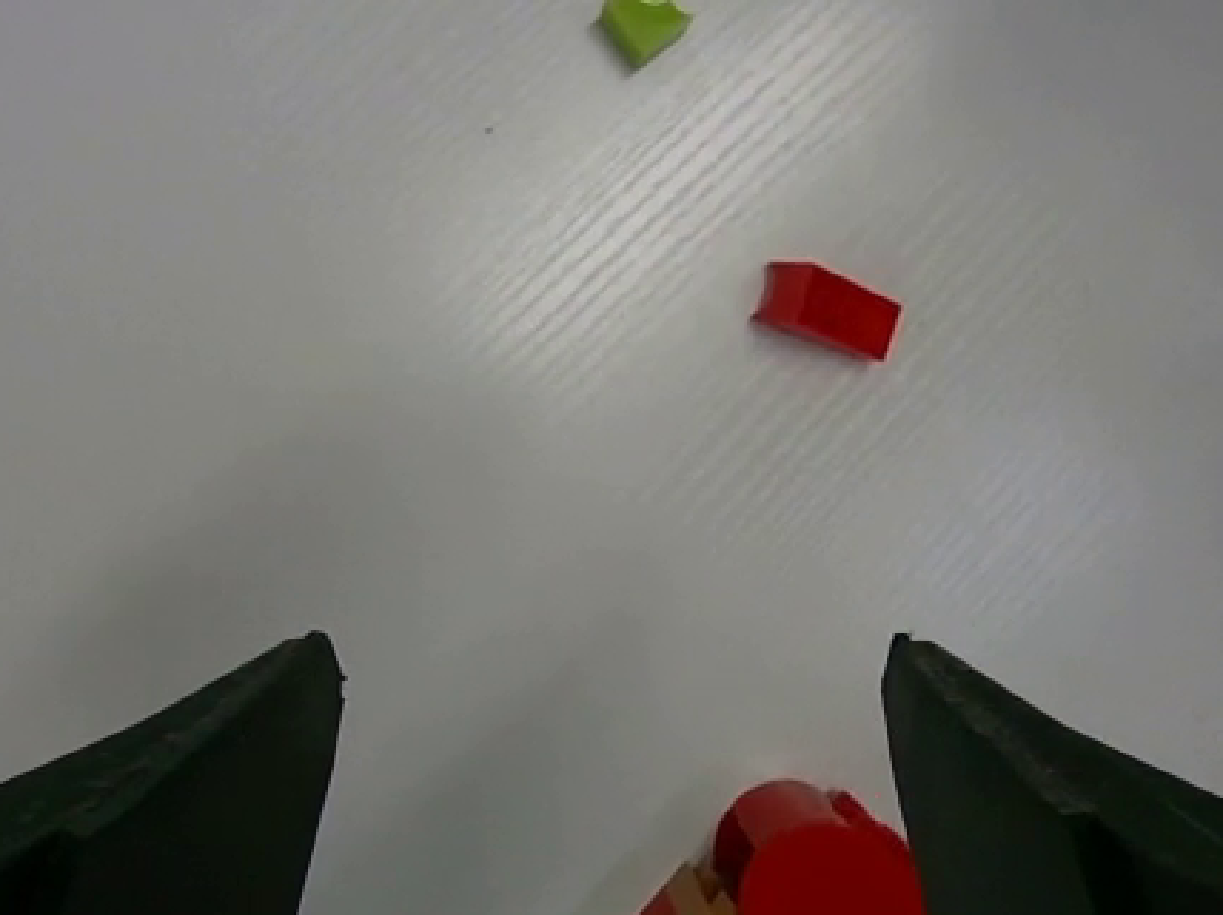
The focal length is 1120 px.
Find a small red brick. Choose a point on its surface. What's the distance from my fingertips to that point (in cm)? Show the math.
Where the fingertips would meet: at (607, 664), depth ≈ 14.9 cm
Small red brick: at (828, 306), depth ≈ 28.1 cm
Forward = object depth - fingertip depth = 28.1 - 14.9 = 13.2 cm
Right of the fingertips ≈ 5.0 cm
Down from the fingertips ≈ -7.4 cm
Straight-line distance = sqrt(forward^2 + right^2 + down^2) = sqrt(13.2^2 + 5.0^2 + (-7.4)^2) = 15.9 cm
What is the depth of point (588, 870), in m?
0.30
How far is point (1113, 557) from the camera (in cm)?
31.8
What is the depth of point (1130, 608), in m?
0.32
